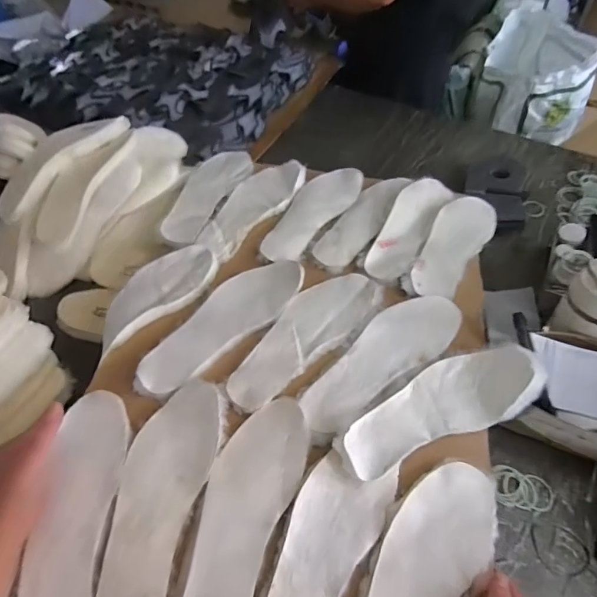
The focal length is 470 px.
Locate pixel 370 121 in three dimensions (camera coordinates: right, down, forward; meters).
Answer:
(0.171, -0.420, 1.116)

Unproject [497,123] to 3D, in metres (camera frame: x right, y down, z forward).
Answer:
(0.616, -0.541, 1.456)

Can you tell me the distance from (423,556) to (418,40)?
108.4cm

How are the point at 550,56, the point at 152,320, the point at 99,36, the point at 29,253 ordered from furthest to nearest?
the point at 550,56, the point at 99,36, the point at 29,253, the point at 152,320

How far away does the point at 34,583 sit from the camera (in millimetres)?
458

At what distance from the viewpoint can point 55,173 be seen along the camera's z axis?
784 mm

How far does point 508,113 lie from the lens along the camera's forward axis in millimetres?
1410

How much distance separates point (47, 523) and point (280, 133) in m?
0.87

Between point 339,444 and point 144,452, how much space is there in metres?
0.22

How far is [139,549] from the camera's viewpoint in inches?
18.94

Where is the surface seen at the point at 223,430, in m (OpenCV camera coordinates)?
(-0.089, 0.155, 0.555)

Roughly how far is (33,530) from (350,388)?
1.238ft

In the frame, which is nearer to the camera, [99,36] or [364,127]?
[364,127]

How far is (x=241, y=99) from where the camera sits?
1060mm

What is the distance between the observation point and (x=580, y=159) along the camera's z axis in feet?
3.19

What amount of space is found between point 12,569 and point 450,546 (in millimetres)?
428

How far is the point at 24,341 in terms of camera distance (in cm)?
64.3

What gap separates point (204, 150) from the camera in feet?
3.31

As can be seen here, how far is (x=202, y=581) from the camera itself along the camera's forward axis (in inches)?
18.39

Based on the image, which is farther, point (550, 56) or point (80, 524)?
point (550, 56)

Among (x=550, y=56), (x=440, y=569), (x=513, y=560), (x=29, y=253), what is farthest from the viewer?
(x=550, y=56)

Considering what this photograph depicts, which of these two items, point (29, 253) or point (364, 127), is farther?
point (364, 127)

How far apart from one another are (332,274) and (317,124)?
1.677 feet
